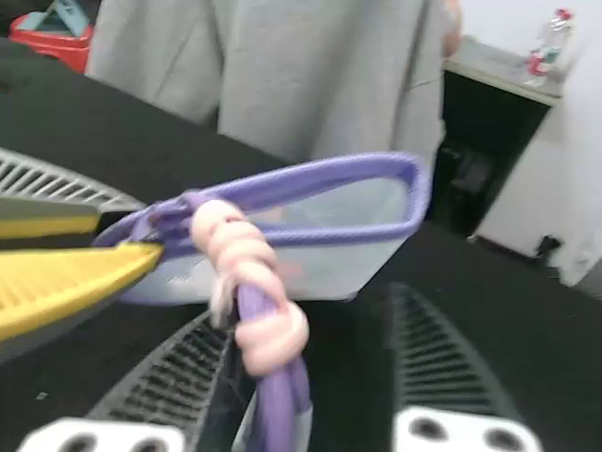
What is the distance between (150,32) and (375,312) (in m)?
0.59

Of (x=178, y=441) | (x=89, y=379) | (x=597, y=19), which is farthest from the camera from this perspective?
(x=597, y=19)

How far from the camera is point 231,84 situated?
0.65 m

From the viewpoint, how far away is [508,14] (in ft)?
4.70

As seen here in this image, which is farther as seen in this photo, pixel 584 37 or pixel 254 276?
pixel 584 37

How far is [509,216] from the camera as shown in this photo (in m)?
1.52

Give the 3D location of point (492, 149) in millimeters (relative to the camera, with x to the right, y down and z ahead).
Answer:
(646, -258, 1472)

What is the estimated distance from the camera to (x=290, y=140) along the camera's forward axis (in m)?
0.69

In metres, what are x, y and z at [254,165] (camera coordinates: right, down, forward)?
(-0.049, -0.064, 0.461)

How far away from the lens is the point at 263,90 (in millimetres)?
646

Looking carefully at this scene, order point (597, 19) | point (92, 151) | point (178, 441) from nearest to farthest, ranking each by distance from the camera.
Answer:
point (178, 441)
point (92, 151)
point (597, 19)

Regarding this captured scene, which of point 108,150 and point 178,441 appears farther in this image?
point 108,150

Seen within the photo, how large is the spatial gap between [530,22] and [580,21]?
17.3cm

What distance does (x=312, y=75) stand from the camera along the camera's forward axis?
0.62m

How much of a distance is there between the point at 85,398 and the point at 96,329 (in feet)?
0.15

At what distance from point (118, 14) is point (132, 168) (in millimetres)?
372

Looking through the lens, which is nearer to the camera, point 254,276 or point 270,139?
point 254,276

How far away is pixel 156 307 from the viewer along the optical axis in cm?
30.1

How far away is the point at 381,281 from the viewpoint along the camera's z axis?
14.00 inches

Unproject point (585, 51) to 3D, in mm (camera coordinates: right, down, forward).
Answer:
(820, -505, 1251)

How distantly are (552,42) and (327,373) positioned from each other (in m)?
1.46

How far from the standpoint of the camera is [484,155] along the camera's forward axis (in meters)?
1.50

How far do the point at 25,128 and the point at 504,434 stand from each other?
19.91 inches
